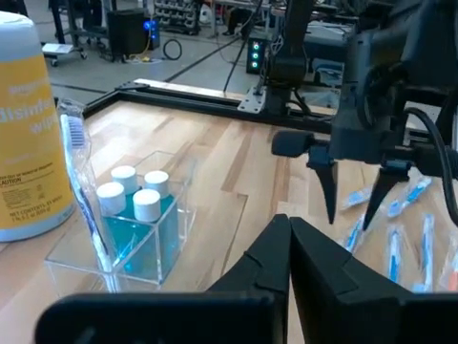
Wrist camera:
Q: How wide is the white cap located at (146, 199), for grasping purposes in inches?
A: 0.8
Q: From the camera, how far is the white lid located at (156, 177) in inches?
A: 11.5
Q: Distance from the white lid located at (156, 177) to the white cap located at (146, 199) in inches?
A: 1.4
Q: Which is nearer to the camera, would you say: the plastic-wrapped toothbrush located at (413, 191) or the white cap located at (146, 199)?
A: white cap
